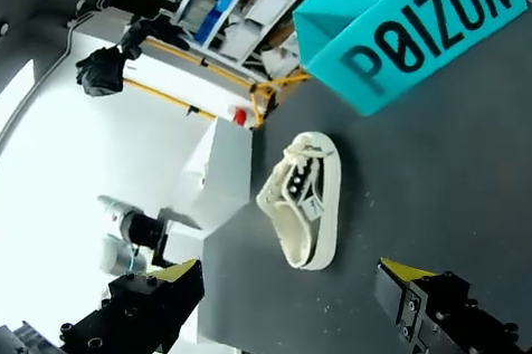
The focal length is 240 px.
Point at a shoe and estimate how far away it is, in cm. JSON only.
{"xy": [303, 201], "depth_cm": 36.2}
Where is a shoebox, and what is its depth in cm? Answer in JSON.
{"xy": [412, 10], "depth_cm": 21.6}
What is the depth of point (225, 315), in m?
0.577
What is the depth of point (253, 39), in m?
2.039
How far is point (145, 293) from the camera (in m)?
0.061
